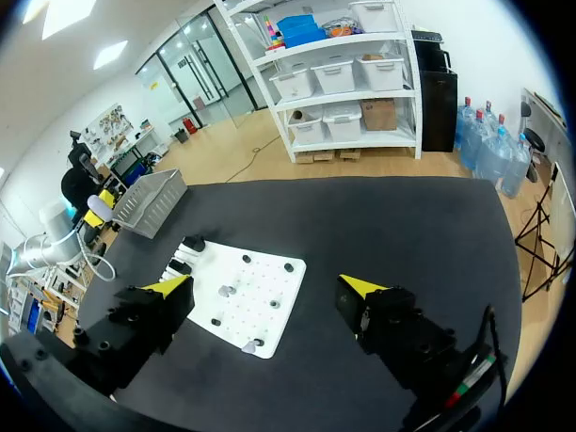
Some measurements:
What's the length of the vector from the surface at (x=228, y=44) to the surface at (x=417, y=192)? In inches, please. About 148.2 inches.
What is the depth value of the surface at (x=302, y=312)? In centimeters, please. About 25.2 centimeters.
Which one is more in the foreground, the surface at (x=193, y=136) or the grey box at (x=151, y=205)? The grey box at (x=151, y=205).
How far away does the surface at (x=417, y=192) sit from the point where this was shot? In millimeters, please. About 309 millimeters.
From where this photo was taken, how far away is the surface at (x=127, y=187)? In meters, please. About 2.749 meters.
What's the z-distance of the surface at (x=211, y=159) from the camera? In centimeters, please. About 258.4 centimeters.
